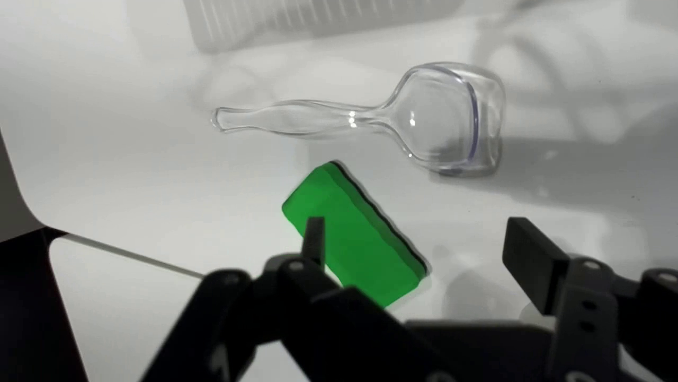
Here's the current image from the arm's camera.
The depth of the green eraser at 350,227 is 26.3 cm.
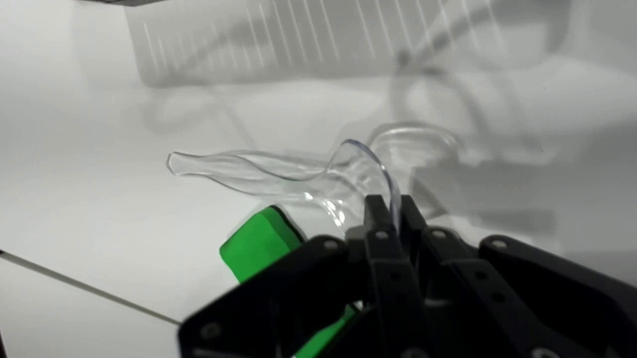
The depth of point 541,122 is 17.2 cm.
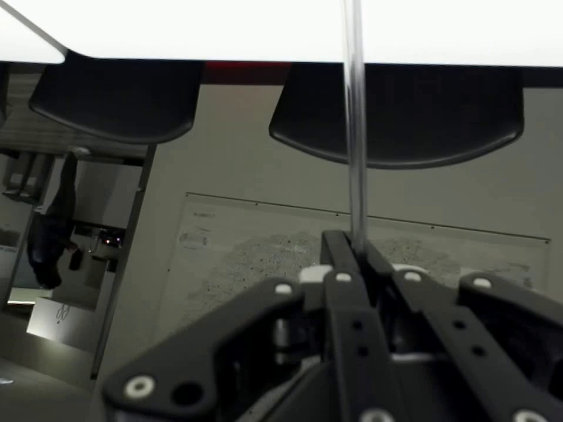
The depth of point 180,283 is 203.6 cm.
